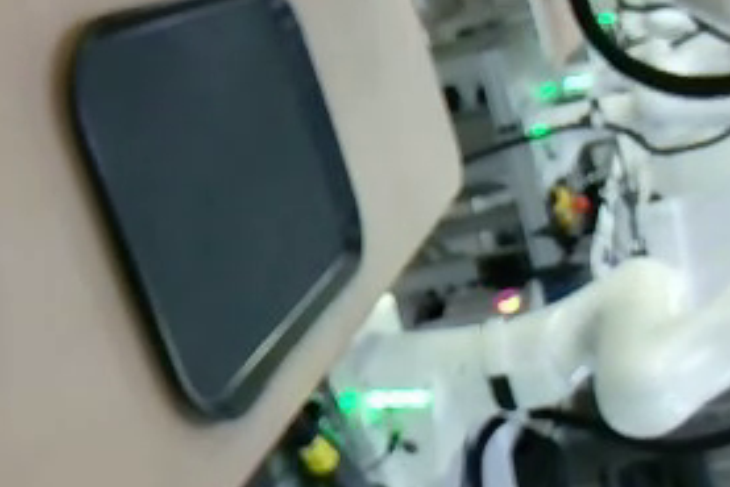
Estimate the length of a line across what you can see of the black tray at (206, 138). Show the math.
True size ≈ 25.6 cm
Opposite edges: (162, 6), (284, 354)
Size in the image = √((284 − 162)² + (354 − 6)²) = 369 px
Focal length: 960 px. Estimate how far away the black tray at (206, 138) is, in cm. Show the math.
Distance from the camera = focal length × true size / size in the image = 960 × 25.6 / 369 = 66.6 cm
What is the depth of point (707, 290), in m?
2.262
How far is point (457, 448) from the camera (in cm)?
111.2
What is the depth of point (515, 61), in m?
2.559
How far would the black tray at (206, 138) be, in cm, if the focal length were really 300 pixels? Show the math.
Distance from the camera = focal length × true size / size in the image = 300 × 25.6 / 369 = 20.8 cm
